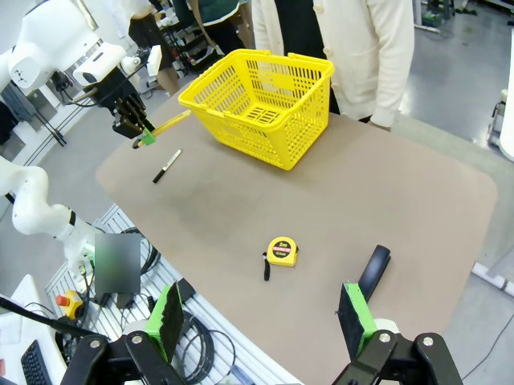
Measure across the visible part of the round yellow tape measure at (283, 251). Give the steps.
Real size ≈ 7.4 cm
Opposite edges: (265, 262), (296, 245)
Size in pixels = √((296 − 265)² + (262 − 245)²) = 35 px
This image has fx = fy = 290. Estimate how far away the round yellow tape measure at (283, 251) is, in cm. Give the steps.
Depth = focal length × real size / size in pixels = 290 × 7.4 / 35 = 61.3 cm
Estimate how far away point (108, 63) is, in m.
0.363
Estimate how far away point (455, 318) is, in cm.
107.8
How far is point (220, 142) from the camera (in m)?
0.870
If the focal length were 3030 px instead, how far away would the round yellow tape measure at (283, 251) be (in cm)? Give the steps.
Depth = focal length × real size / size in pixels = 3030 × 7.4 / 35 = 640.6 cm
